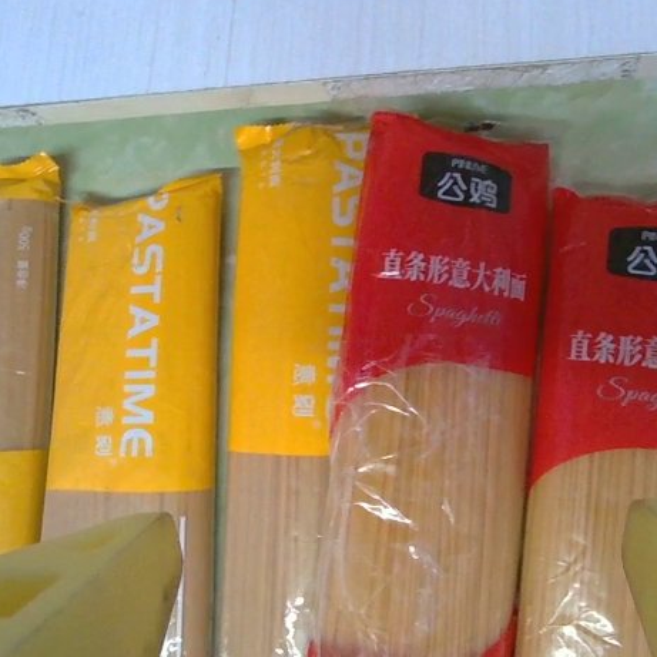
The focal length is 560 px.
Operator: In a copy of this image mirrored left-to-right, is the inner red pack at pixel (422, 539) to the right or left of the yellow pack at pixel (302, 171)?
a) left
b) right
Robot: a
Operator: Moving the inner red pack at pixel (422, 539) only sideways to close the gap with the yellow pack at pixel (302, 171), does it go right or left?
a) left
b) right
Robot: a
